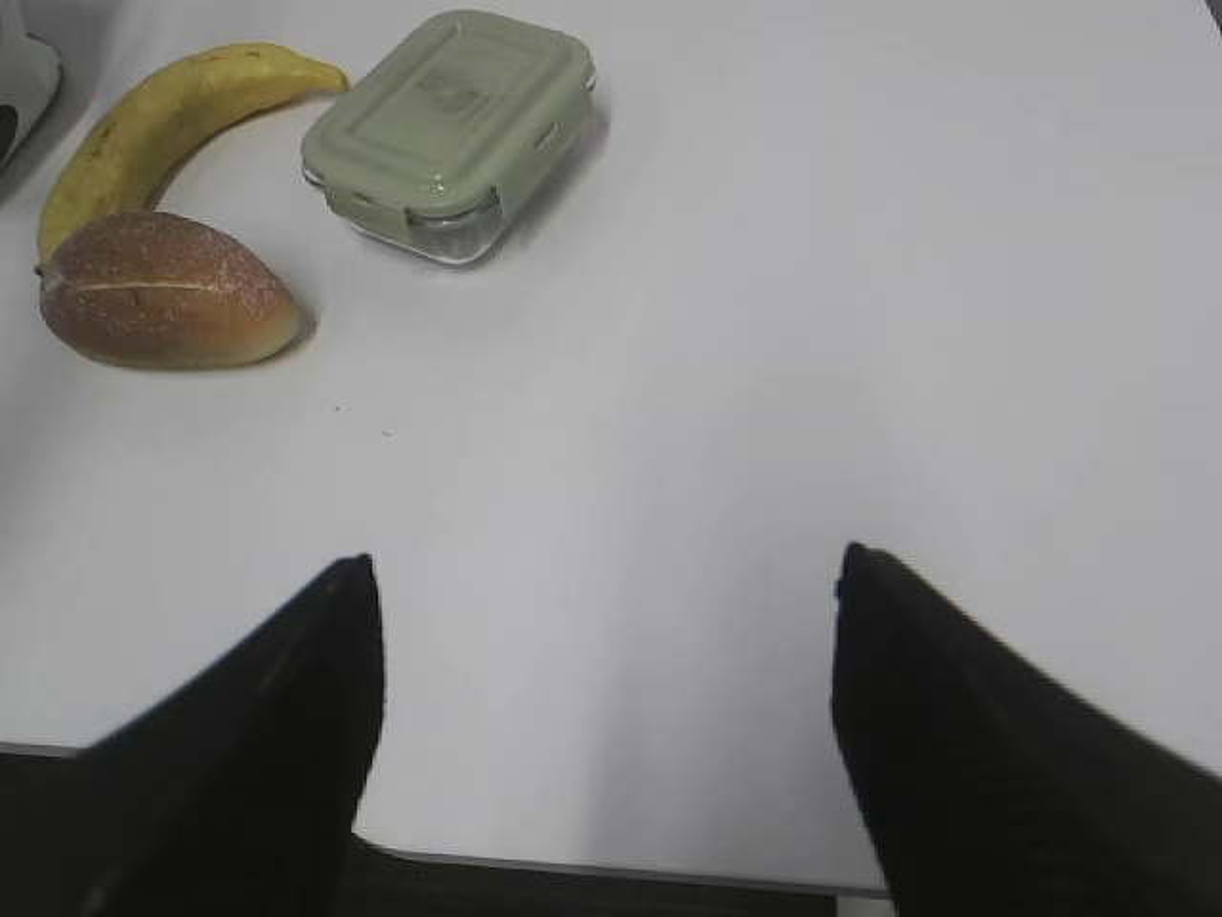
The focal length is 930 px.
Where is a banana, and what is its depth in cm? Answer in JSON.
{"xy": [163, 115], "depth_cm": 49.5}
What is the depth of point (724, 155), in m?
0.505
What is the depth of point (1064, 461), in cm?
38.6
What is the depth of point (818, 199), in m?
0.482
